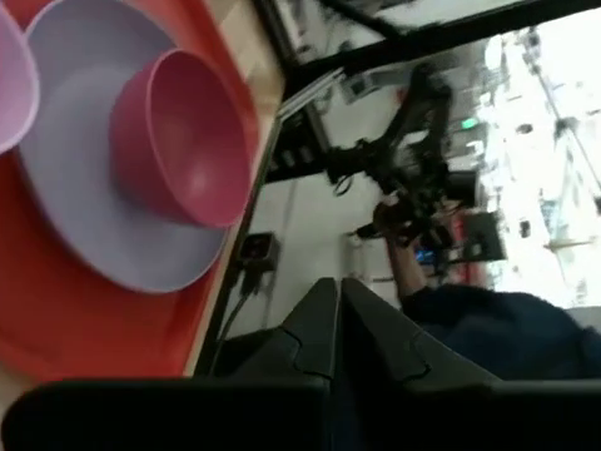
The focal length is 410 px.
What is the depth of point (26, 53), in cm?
19.3
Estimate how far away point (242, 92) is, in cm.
57.9
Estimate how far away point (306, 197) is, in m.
3.228
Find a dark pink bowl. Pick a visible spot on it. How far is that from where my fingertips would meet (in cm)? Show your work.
Where the fingertips would meet: pixel (343, 299), depth ≈ 11.0 cm
Dark pink bowl: pixel (179, 149), depth ≈ 40.2 cm
Forward = object depth - fingertip depth = 40.2 - 11.0 = 29.2 cm
Right of the fingertips ≈ -13.5 cm
Down from the fingertips ≈ -9.8 cm
Total distance = √(forward² + right² + down²) = √(29.2² + (-13.5)² + (-9.8)²) = 33.6 cm
